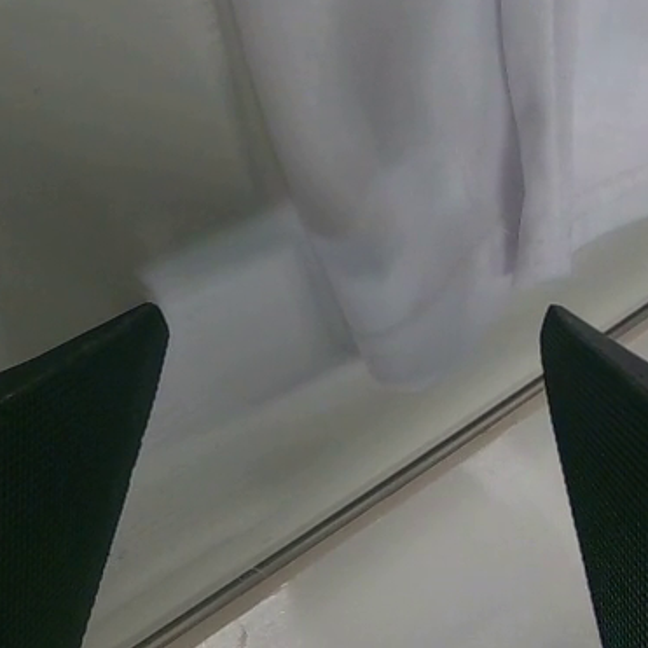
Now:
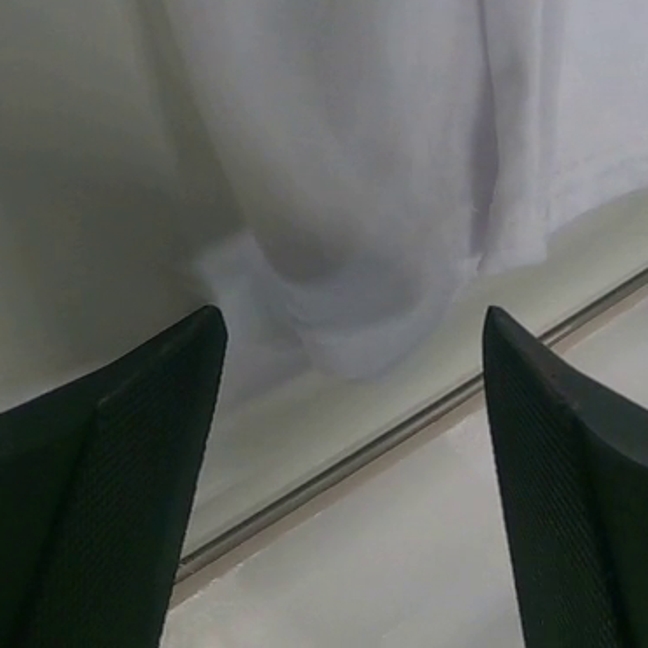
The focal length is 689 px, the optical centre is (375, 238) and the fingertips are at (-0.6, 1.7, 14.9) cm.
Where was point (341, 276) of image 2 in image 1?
[391, 287]
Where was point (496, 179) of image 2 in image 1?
[524, 201]
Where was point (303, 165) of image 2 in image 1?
[357, 182]
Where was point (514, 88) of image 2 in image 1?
[534, 120]
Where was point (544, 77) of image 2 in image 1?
[560, 108]
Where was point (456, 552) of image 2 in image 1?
[490, 581]
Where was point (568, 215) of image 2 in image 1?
[590, 235]
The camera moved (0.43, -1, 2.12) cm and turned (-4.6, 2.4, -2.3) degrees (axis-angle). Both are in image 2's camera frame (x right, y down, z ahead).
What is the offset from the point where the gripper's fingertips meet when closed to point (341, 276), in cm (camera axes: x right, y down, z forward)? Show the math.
In image 1: (391, 287)
Lens distortion: small
Without the rotation = (391, 287) rotated by (4.6, -2.4, 2.3) degrees = (361, 232)
Shift in y = 232 - 276 = -44 px
Pixels from centre = 232 - 238 = -6 px
Depth = (focal length * move down - pixels from centre * move ahead) / shift = (689 * (-1) - (-6) * 2.12) / (-44) = (-689 - (-12.72)) / (-44) = -676.28 / (-44) = 15.4 cm
Right of the camera = (x - centre x) * depth / focal length = (341 - 375) * 15.4 / 689 = -0.8 cm
Down from the camera = (y - centre y) * depth / focal length = (276 - 238) * 15.4 / 689 = 0.8 cm
From the fingertips = (right, down, depth) - fingertips = (-0.8, 0.8, 15.4) - (-0.6, 1.7, 14.9) = (-0.2, -0.9, 0.5) cm
Between the fingers? maybe
